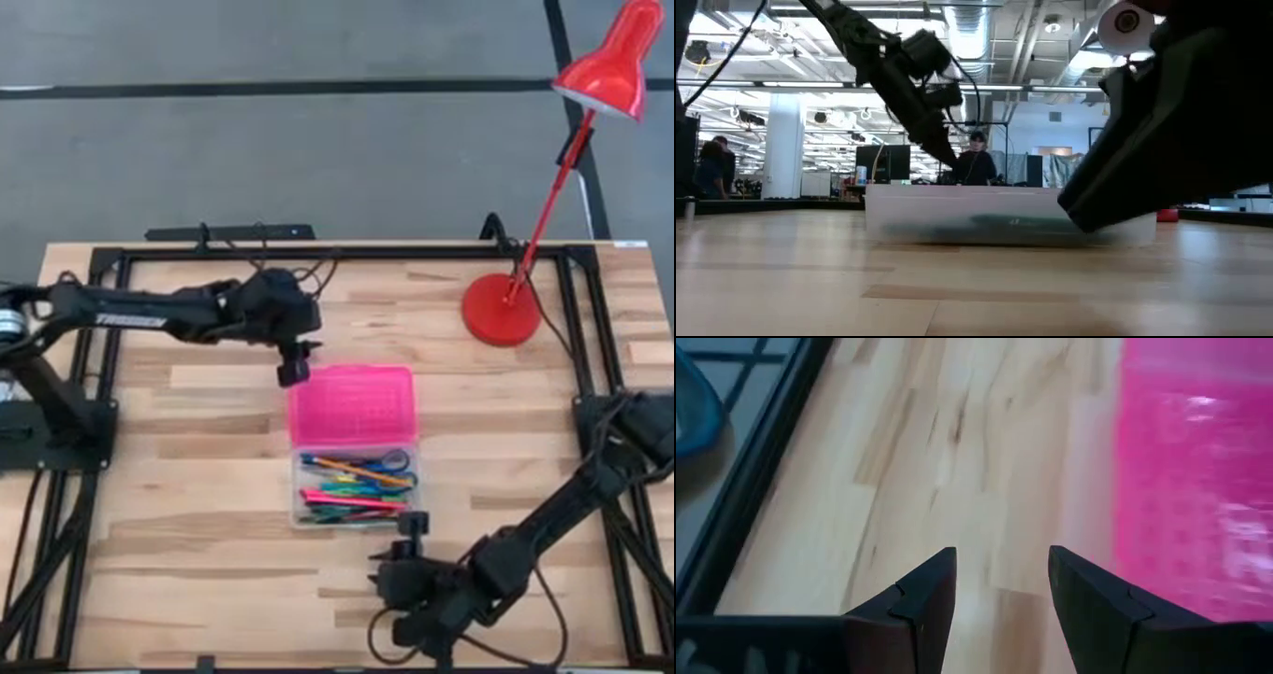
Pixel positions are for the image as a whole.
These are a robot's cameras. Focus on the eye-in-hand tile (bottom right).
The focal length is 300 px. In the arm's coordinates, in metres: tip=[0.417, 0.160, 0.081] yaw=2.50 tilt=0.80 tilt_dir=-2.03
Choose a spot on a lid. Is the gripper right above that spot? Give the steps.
Lid: at (1198, 477)
Spot straight below the gripper: (1017, 596)
Offset right in the picture ≈ 0.116 m
Offset up in the picture ≈ 0.068 m
Picture right, in the arm's axes = (cos(yaw), sin(yaw)) = (cos(2.50), sin(2.50)) = (-0.801, 0.598)
Picture up, in the arm's axes = (-sin(yaw), cos(yaw)) = (-0.598, -0.801)
Move = offset right · picture right + offset up · picture up = 0.116 · (-0.801, 0.598) + 0.068 · (-0.598, -0.801) = (-0.134, 0.015) m
New position = tip + move = (0.417, 0.160) + (-0.134, 0.015) = (0.283, 0.175) m
Length of the move = √((-0.134)² + 0.015²) = 0.135 m
Lined up (within 0.02 m)? 0.135 ≥ 0.02, so no
